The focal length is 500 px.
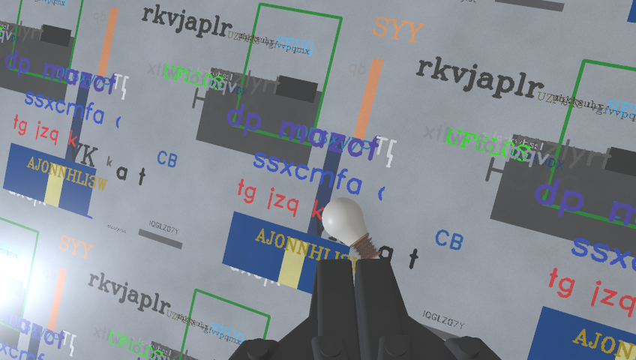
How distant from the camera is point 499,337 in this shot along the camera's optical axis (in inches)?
11.27

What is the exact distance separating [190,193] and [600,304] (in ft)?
0.843

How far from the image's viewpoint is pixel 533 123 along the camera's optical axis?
0.914ft

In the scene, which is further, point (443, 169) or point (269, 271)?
point (269, 271)

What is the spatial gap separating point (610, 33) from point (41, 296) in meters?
0.418

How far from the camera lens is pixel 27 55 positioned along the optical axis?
14.98 inches

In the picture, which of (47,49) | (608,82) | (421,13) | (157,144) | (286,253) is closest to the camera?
(608,82)

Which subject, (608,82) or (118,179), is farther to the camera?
(118,179)

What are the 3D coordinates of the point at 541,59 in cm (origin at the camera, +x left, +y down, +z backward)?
(-12.3, -6.6, -27.7)

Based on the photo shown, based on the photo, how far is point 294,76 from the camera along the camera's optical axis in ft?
1.045

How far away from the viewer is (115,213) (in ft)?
1.183

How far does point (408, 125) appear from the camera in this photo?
29.9 centimetres

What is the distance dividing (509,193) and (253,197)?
15.8 centimetres

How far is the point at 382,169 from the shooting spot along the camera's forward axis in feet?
0.996

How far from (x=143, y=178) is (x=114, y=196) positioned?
28mm

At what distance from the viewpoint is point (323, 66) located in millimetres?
313

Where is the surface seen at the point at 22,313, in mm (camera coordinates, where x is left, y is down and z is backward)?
(228, 103, -388)

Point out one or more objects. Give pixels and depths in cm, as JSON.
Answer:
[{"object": "bulb", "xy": [349, 226], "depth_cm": 28.7}]
